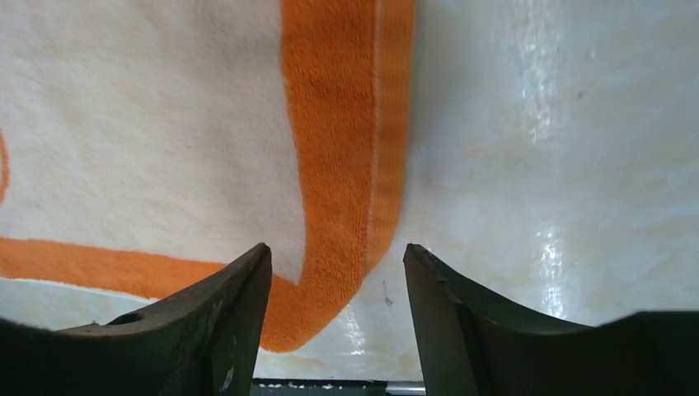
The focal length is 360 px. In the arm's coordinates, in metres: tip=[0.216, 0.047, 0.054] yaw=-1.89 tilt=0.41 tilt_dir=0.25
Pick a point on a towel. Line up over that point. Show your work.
Towel: at (204, 115)
Going straight down, the gripper lands at: (359, 200)
Error right in the picture ≈ -0.079 m
Error up in the picture ≈ 0.040 m
Picture right, in the arm's axes = (cos(yaw), sin(yaw)) = (cos(-1.89), sin(-1.89)) = (-0.314, -0.949)
Picture up, in the arm's axes = (-sin(yaw), cos(yaw)) = (0.949, -0.314)
Move = error right × picture right + error up × picture up = -0.079 × (-0.314, -0.949) + 0.040 × (0.949, -0.314) = (0.063, 0.062) m
Target = tip + move = (0.216, 0.047) + (0.063, 0.062) = (0.279, 0.109) m
Distance to move = √(0.063² + 0.062²) = 0.088 m
Lined up to begin with (within 0.02 m)? 0.088 ≥ 0.02, so no
